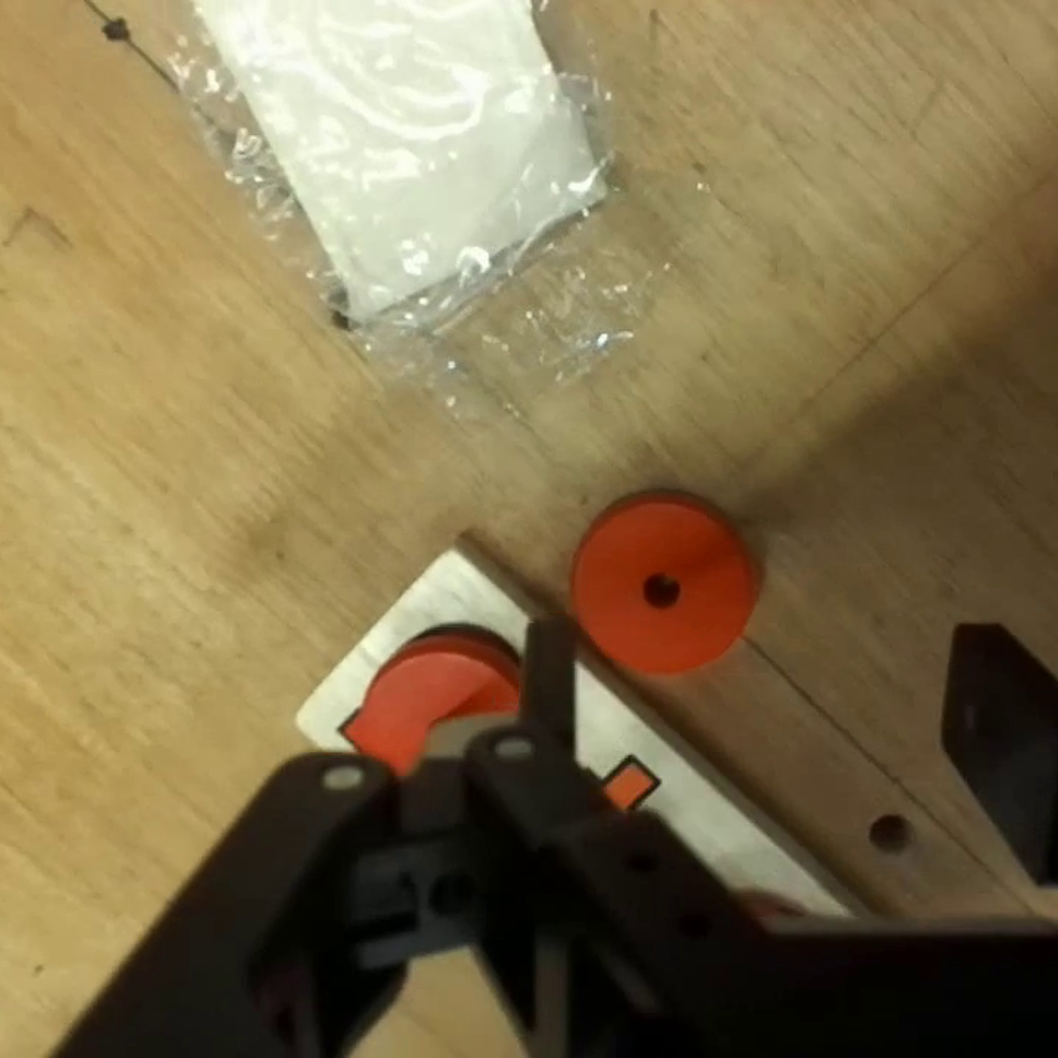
Query: Which way does the red disc at pixel (451, 673) slide in the picture if it's pulled away from the orange-red disc at pixel (660, 563), right or left?
Result: left
Query: For someone standing opposite the camera and facing it, is the red disc at pixel (451, 673) to their right or left of the orange-red disc at pixel (660, 563)?
Result: right
